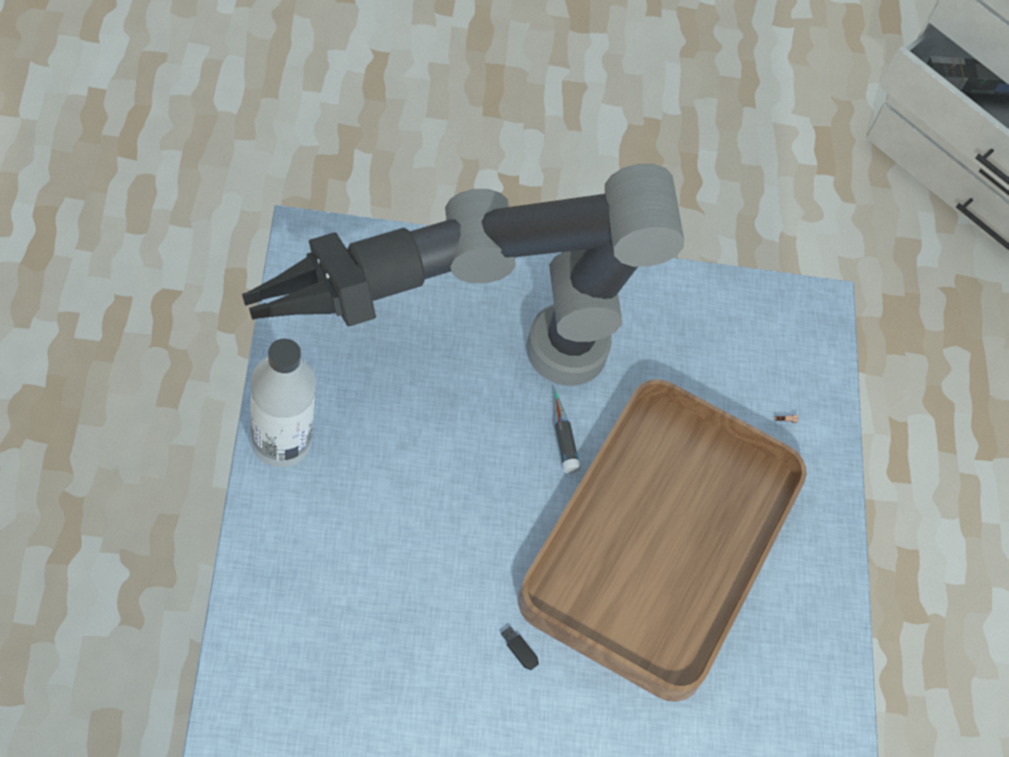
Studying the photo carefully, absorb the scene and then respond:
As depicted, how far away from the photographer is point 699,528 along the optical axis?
5.433ft

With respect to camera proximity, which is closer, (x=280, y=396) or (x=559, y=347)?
(x=280, y=396)

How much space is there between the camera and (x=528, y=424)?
1692 millimetres

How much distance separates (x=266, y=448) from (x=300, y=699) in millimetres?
248

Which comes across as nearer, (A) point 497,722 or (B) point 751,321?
(A) point 497,722

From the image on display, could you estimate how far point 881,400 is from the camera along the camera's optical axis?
2.72 m

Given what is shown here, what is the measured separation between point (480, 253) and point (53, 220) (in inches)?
50.49

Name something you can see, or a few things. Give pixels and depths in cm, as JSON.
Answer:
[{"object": "marker", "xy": [566, 439], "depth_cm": 167.0}, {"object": "plug", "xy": [520, 649], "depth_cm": 156.1}]

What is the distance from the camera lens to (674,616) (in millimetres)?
1605

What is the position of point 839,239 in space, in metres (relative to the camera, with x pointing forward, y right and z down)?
(2.876, 0.589, -0.246)

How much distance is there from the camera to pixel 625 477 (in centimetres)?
167.4

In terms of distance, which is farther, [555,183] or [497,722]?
[555,183]

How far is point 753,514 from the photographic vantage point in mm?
1673

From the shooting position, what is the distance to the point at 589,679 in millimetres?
1564

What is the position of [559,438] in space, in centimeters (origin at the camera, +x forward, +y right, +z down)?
(167.5, 5.6, 6.1)

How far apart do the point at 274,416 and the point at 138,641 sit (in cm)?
92.9

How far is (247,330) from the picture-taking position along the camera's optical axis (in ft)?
8.60

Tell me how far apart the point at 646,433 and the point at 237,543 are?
0.44 metres
